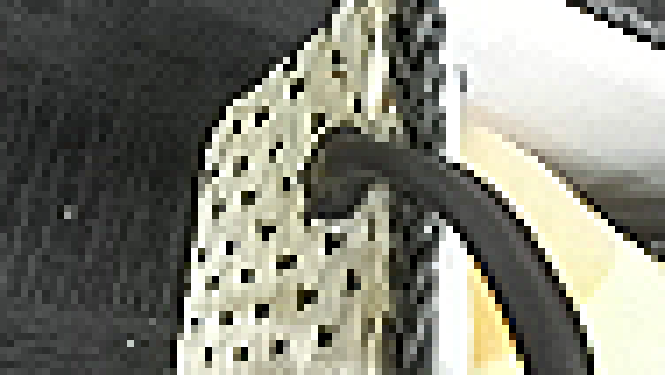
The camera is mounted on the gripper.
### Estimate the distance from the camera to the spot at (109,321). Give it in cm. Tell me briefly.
Approximately 51 cm.

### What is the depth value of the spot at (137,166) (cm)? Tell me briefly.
Looks like 53 cm.

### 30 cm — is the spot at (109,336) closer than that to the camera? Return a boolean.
false

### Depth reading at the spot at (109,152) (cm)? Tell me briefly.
About 52 cm from the camera.

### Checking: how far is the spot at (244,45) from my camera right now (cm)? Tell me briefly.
I'd say 58 cm.

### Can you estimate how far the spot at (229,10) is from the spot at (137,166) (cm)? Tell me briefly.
About 16 cm.

